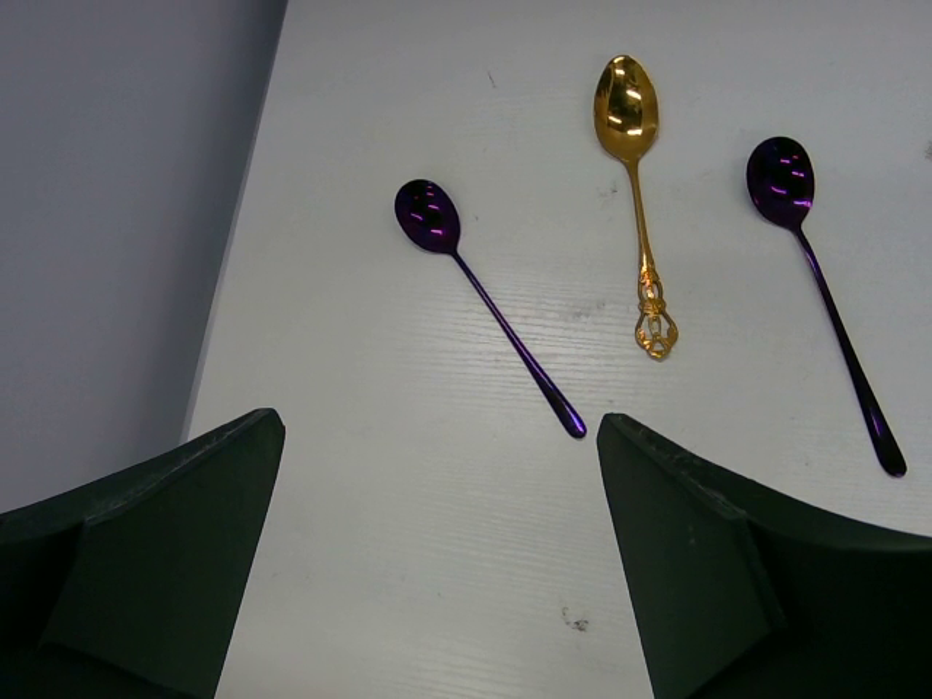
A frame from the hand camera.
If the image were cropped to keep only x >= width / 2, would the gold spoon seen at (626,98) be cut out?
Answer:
no
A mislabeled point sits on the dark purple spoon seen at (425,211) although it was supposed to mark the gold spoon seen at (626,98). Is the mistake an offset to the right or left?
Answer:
left
